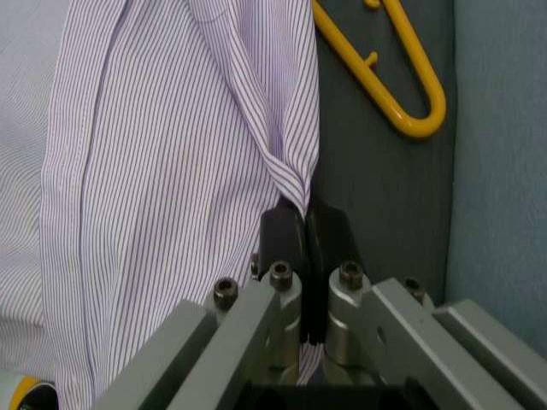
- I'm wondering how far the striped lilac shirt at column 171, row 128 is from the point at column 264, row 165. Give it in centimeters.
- 5.7 centimeters
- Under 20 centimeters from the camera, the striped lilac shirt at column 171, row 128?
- yes
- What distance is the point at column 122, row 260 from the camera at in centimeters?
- 14.8 centimeters
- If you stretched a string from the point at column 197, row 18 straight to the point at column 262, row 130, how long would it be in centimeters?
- 7.7 centimeters
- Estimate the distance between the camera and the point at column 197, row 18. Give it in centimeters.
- 16.8 centimeters
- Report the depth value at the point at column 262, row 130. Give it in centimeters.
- 13.9 centimeters
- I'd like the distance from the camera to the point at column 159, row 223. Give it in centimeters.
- 15.3 centimeters
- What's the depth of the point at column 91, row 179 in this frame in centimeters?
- 15.6 centimeters
